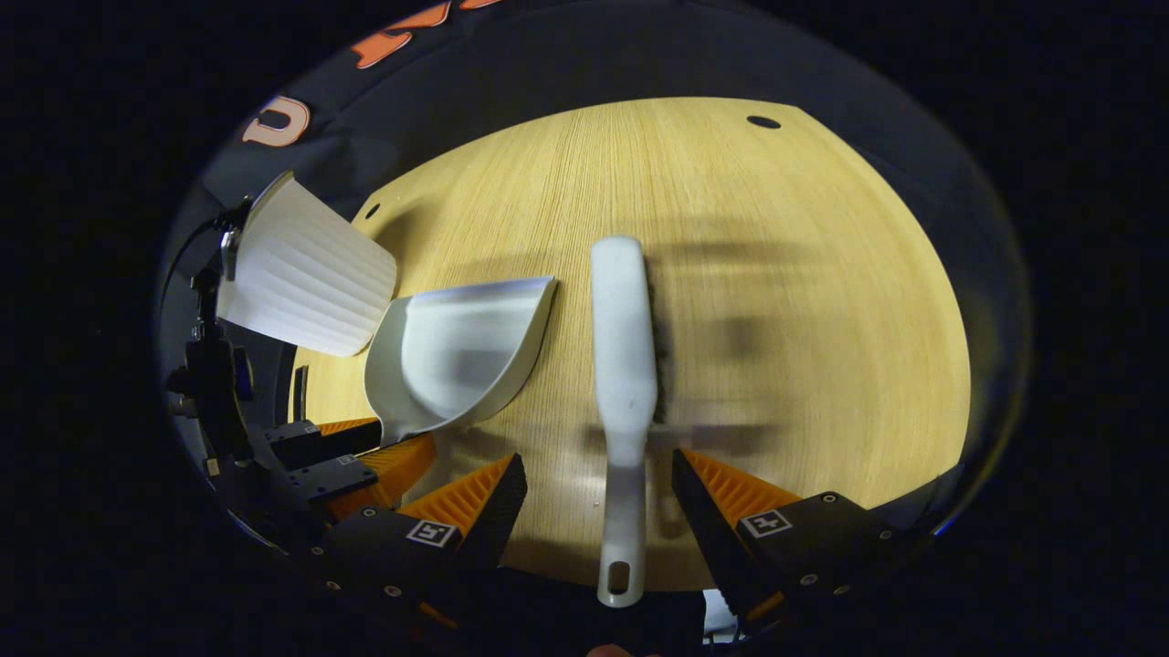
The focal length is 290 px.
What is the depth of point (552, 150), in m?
0.316
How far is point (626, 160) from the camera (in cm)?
27.1
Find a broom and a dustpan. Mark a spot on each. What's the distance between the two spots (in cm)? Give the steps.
Broom: at (623, 365), depth ≈ 15.9 cm
Dustpan: at (457, 356), depth ≈ 24.9 cm
Gap across the image ≈ 13.9 cm
Depth gap = 24.9 - 15.9 = 9.0 cm
Total distance = √(gap across the image² + depth gap²) = √(13.9² + 9.0²) = 16.6 cm
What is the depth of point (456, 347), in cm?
25.3
